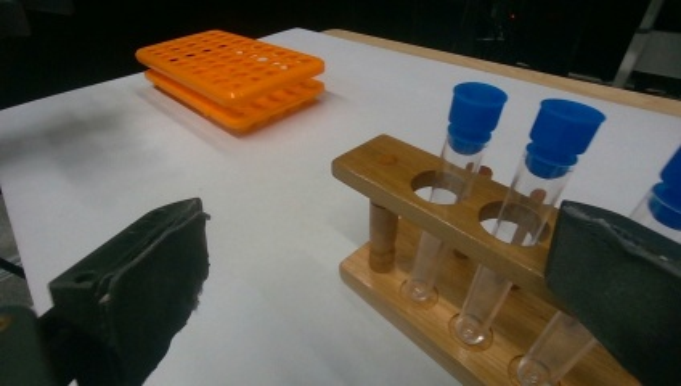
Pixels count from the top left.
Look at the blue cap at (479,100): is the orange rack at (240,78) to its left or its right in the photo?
left
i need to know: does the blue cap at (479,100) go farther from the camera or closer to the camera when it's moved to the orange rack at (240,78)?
farther
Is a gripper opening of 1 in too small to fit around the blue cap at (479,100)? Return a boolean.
false
